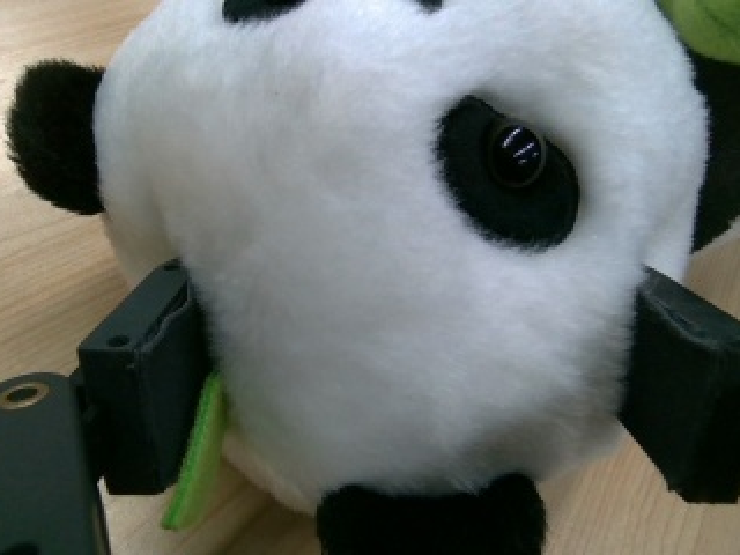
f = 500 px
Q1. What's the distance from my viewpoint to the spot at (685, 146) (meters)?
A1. The spot at (685, 146) sits about 0.085 m away.

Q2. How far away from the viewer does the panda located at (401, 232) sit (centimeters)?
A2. 7.4 cm or so.

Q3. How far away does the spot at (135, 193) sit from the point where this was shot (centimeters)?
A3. Maybe 8.8 cm.

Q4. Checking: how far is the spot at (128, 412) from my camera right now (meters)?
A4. Somewhere near 0.064 m.

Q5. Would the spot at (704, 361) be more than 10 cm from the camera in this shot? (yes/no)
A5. No

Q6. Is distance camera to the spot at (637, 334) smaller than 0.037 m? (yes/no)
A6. No

